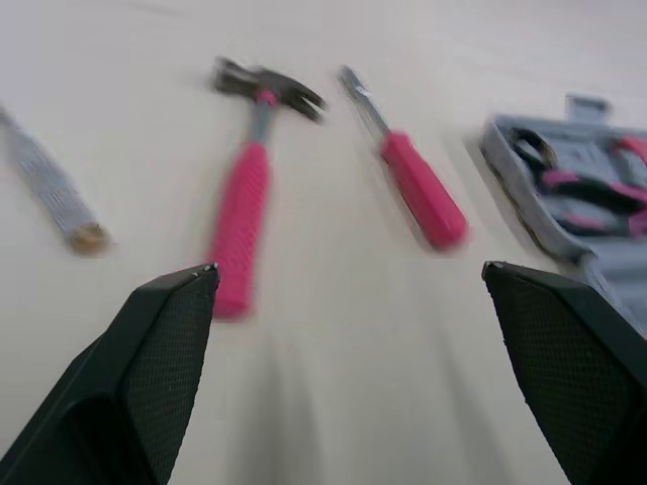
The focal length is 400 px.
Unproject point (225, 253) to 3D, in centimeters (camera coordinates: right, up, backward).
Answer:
(-4.4, -0.5, -18.4)

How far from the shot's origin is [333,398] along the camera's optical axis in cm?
17.1

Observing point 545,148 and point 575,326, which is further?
point 545,148

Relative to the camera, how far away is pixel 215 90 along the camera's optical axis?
0.278 metres

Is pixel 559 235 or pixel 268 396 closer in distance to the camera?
pixel 268 396

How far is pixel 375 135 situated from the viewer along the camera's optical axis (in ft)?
0.941

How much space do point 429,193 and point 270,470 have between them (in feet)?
0.530

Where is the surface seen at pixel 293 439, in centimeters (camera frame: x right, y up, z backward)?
(-1.1, -7.8, -15.7)

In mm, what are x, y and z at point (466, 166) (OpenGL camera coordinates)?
(106, 55, -286)

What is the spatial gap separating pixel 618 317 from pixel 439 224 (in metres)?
0.155

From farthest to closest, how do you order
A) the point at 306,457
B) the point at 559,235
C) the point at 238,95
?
the point at 238,95 → the point at 559,235 → the point at 306,457

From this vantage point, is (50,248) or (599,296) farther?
(50,248)

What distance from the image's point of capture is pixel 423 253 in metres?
0.229

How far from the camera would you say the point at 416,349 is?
7.56 inches

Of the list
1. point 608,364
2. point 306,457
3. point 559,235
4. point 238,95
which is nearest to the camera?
point 608,364

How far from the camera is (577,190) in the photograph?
0.884 feet

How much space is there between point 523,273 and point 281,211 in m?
0.154

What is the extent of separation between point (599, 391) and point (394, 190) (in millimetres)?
201

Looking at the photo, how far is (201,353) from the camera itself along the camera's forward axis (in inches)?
3.63

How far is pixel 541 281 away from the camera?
0.079m

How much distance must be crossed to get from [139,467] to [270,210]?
0.555 ft

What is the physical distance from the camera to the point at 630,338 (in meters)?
0.062
